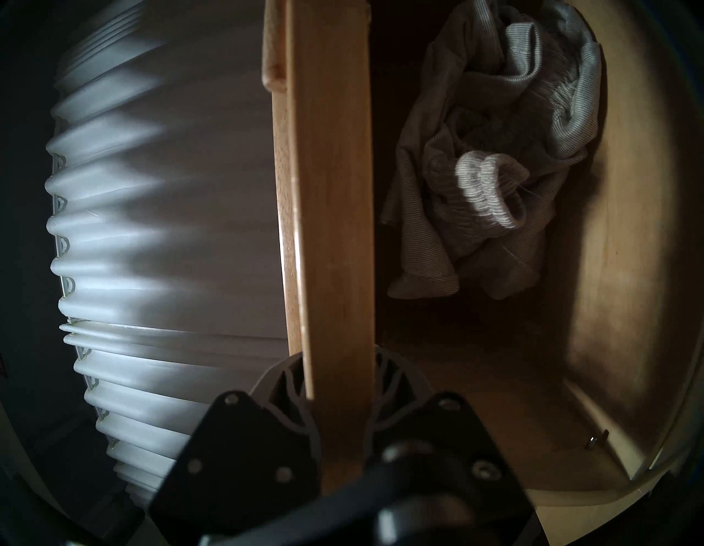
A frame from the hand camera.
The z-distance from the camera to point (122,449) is 1410 mm.
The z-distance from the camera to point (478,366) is 237 mm.
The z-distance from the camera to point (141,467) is 1404 mm.
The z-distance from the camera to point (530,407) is 179 mm.
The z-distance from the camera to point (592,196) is 155 mm.
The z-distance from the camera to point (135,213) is 1090 mm.
